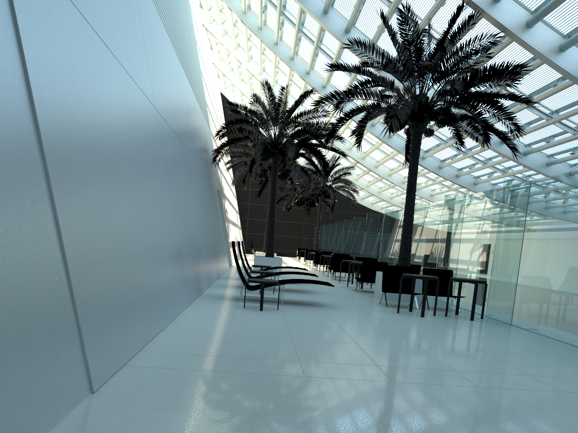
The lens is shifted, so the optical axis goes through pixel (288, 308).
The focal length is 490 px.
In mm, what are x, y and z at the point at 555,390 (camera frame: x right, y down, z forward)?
(2552, 790, 4709)

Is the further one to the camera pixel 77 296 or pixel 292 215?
pixel 292 215

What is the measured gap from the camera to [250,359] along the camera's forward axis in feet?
16.4

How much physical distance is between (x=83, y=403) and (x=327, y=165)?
16684mm

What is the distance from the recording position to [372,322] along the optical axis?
815 centimetres

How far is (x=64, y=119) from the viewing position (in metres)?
3.81

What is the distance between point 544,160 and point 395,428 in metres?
17.8

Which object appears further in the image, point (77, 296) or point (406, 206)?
point (406, 206)

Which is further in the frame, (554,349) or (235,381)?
(554,349)

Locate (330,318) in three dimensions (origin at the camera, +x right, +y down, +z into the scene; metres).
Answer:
(0.70, 0.17, 8.28)

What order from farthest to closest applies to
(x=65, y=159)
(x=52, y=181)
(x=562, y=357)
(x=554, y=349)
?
(x=554, y=349) → (x=562, y=357) → (x=65, y=159) → (x=52, y=181)

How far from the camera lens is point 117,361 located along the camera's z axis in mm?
4211

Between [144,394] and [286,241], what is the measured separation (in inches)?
1541

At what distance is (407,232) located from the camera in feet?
40.1

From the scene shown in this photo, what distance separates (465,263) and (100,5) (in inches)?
351

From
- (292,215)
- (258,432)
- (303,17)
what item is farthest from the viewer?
(292,215)

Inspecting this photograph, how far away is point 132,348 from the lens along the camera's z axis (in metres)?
4.74

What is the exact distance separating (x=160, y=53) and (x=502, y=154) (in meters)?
13.1

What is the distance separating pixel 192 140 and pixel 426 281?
24.4 ft

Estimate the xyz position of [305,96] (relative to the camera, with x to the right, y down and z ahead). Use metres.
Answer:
(0.56, -7.17, 16.69)

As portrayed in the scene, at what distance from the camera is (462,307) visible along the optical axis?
11450 mm

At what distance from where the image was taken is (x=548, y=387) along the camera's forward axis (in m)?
4.80

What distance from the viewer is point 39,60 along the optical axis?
350cm
